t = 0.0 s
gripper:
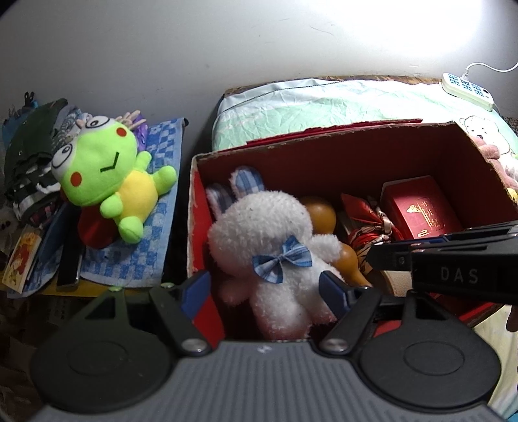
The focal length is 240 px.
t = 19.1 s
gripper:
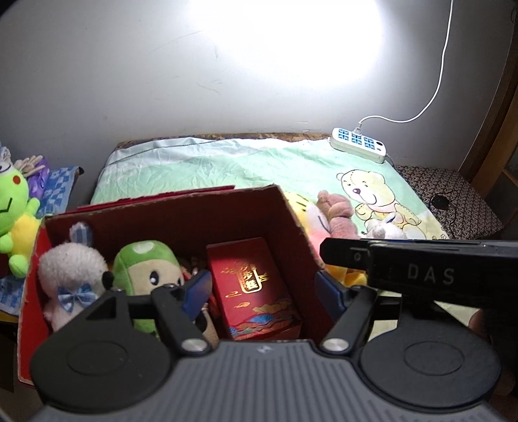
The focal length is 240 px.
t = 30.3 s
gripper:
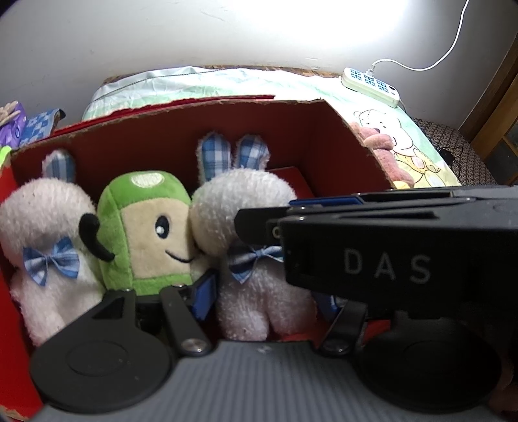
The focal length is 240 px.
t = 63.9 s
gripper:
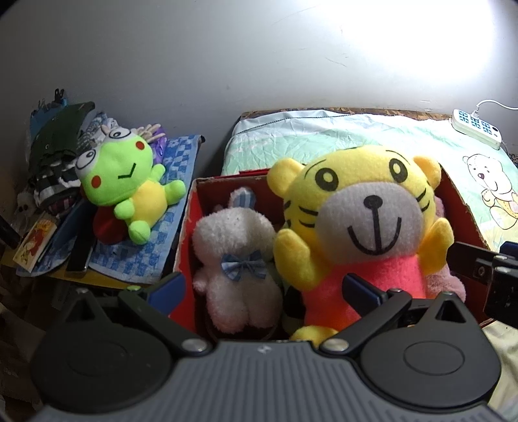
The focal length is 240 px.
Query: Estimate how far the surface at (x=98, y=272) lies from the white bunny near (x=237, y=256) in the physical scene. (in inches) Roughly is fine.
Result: 13 inches
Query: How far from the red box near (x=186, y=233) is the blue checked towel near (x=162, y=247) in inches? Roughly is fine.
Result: 8 inches
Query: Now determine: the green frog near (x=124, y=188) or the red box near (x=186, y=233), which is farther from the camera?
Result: The green frog
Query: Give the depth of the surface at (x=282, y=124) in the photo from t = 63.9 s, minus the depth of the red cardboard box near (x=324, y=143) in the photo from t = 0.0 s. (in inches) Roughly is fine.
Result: 13 inches
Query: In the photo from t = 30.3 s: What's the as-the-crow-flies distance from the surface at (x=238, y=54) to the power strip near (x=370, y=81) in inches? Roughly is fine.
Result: 14 inches
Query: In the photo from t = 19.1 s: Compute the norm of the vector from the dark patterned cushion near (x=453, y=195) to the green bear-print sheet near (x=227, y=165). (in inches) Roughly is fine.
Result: 41 inches
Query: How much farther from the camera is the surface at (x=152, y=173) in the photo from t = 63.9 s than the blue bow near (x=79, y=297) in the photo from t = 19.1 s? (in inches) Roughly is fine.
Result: 9 inches
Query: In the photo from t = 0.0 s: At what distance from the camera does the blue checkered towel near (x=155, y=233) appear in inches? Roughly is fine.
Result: 14 inches
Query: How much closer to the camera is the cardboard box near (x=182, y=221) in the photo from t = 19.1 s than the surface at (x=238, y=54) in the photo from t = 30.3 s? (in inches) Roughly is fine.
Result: 9 inches
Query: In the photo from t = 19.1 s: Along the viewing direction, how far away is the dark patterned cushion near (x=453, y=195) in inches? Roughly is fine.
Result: 35 inches
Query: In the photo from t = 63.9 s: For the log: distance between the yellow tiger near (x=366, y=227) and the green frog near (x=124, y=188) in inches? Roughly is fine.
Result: 14 inches
